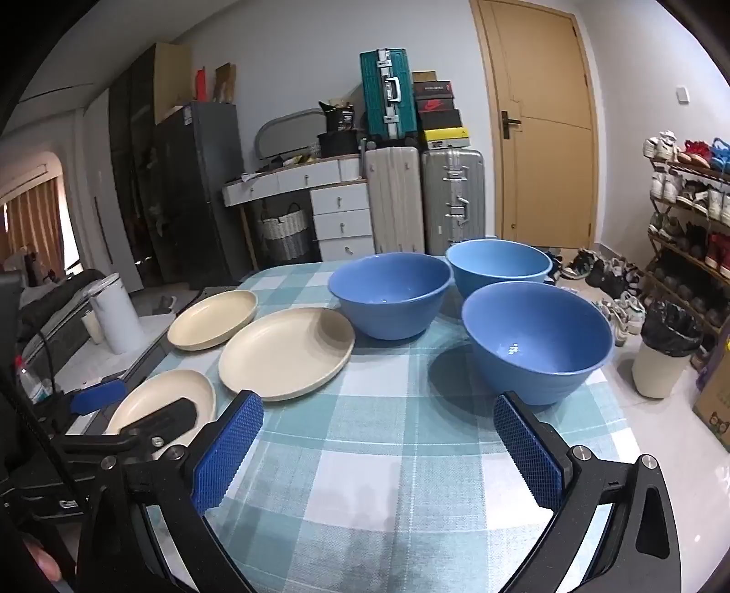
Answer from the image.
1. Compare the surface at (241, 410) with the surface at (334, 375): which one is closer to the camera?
Comparing how far the surface at (241, 410) and the surface at (334, 375) are from the camera, the nearer is the surface at (241, 410).
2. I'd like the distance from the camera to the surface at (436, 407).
Judging by eye, the surface at (436, 407) is 272 millimetres from the camera.
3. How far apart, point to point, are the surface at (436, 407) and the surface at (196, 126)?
The actual distance between the surface at (436, 407) and the surface at (196, 126) is close to 2132 millimetres.
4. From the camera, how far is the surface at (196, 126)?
Measured from the camera, the surface at (196, 126) is 1271 millimetres away.
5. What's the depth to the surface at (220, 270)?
The camera sees the surface at (220, 270) at a depth of 1824 millimetres.
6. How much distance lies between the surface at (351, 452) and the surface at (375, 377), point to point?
Going straight from the surface at (351, 452) to the surface at (375, 377) covers 102 millimetres.
